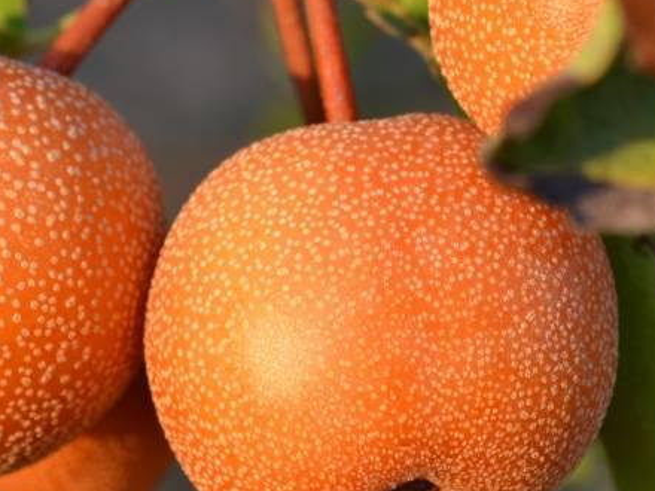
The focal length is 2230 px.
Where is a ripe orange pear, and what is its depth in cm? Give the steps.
Position in the image: (377, 342)
Opposite edges: (149, 311), (614, 374)
Size in the image = √((614 − 149)² + (374 − 311)²) = 469 px
Actual size ≈ 7.0 cm
Depth = focal length × actual size / size in the image = 2230 × 7.0 / 469 = 33.3 cm
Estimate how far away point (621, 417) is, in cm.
37.1
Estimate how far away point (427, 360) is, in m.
0.33
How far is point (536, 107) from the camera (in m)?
0.28
